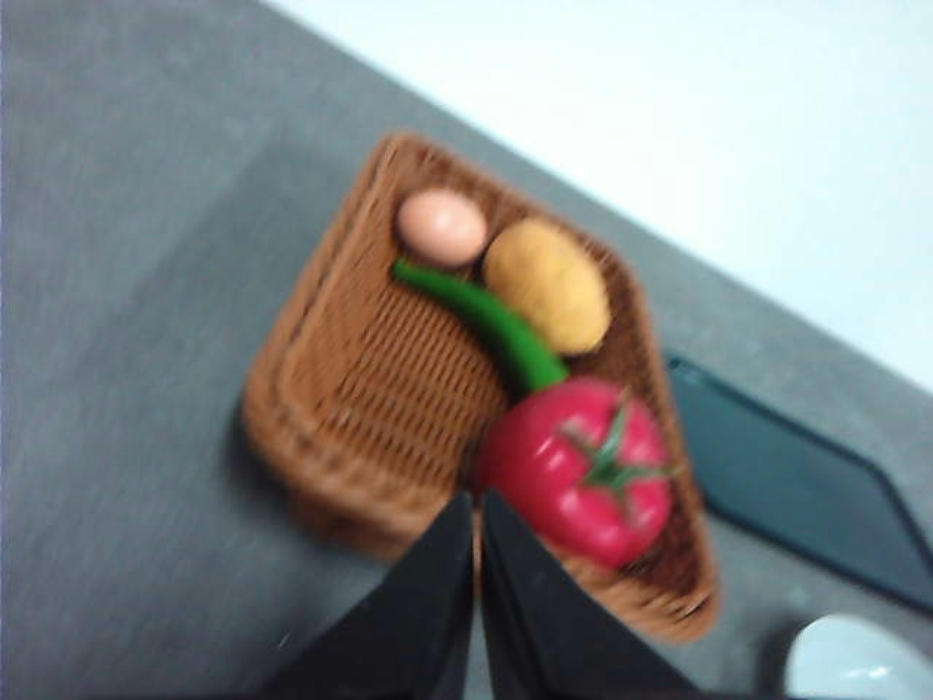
Operator: How is the green vegetable positioned relative to the camera? Give its x, y, z in inches, where the axes are x right, y down, z forward.
Robot: (1.0, 0.1, 14.0)
